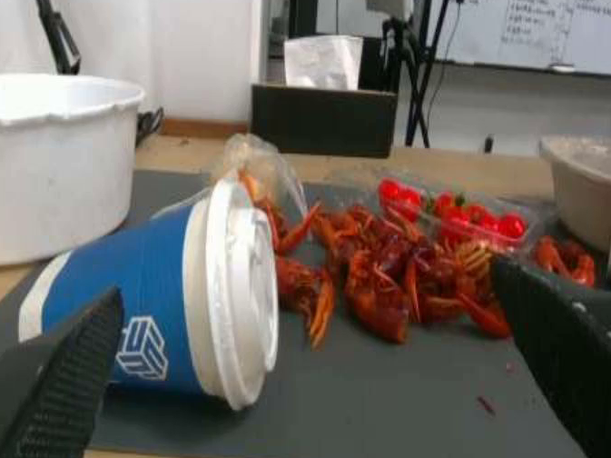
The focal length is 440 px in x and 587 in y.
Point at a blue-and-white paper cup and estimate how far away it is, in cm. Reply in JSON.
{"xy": [157, 298], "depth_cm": 20.2}
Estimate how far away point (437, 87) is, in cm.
263.1
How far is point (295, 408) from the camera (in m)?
0.236
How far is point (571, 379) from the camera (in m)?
0.088
